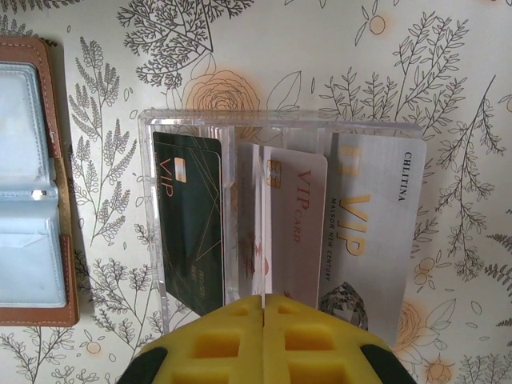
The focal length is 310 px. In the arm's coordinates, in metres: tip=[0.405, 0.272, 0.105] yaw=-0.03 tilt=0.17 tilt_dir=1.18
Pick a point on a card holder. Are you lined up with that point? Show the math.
Card holder: at (32, 184)
Spot straight below the gripper: (253, 240)
Gap right in the image ≈ -0.114 m
Gap up in the image ≈ 0.021 m
Image right, in the arm's axes = (cos(yaw), sin(yaw)) = (cos(-0.03), sin(-0.03)) = (1.000, -0.030)
Image up, in the arm's axes = (-sin(yaw), cos(yaw)) = (0.030, 1.000)
Move = gap right * image right + gap up * image up = -0.114 * (1.000, -0.030) + 0.021 * (0.030, 1.000) = (-0.113, 0.024) m
New position = tip + move = (0.405, 0.272) + (-0.113, 0.024) = (0.292, 0.296) m
Length of the move = sqrt((-0.113)^2 + 0.024^2) = 0.116 m
Lined up (within 0.02 m)? 0.116 >= 0.02, so no
